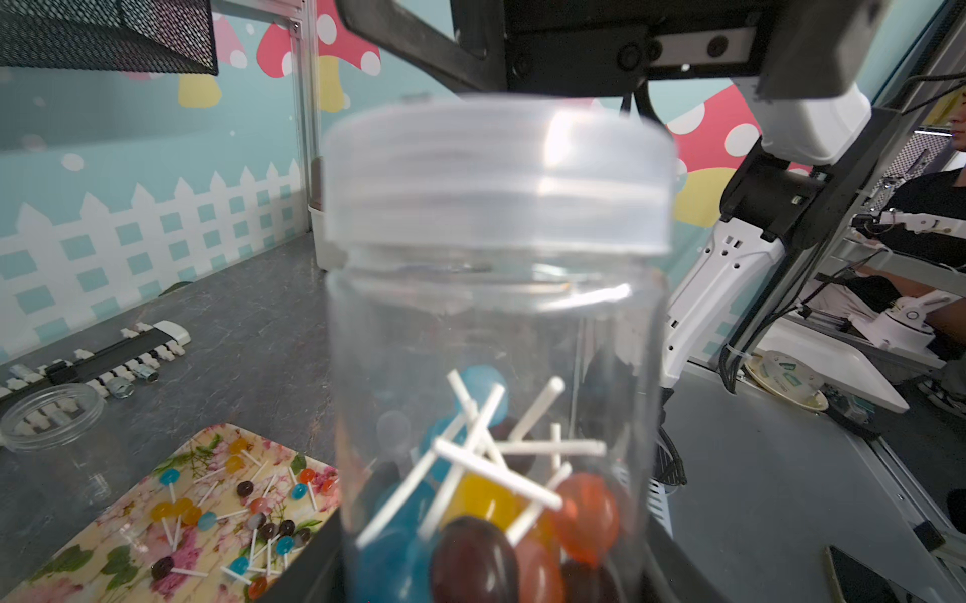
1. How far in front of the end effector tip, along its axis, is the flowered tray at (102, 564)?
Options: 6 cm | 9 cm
9 cm
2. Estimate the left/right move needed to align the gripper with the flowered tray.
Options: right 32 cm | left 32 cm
left 32 cm
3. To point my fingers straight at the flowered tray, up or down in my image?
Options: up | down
down
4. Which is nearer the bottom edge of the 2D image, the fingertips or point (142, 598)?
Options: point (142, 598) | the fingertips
point (142, 598)
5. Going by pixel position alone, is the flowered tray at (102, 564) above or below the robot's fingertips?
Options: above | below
below
